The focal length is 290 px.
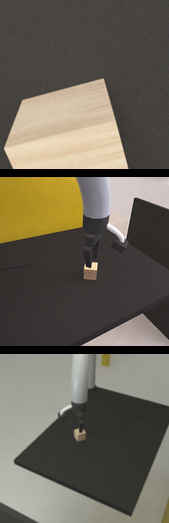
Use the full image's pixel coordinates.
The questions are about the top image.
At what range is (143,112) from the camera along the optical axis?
146mm

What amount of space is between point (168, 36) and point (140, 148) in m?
0.061

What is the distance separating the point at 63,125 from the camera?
106 millimetres

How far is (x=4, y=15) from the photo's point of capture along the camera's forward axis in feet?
0.411

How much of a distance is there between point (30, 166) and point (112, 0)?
76mm

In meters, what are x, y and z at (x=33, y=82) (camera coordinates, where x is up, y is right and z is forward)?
(0.001, -0.025, 0.137)

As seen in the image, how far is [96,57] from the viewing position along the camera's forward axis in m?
0.134

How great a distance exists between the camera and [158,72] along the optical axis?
0.453 feet

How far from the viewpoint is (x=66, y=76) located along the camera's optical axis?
137 mm

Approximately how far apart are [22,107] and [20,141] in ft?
0.103

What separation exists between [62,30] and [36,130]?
0.047 m

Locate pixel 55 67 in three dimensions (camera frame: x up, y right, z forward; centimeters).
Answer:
(0.8, -1.4, 13.5)

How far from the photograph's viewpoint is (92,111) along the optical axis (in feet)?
0.362

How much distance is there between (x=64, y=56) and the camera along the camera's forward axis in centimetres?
13.3
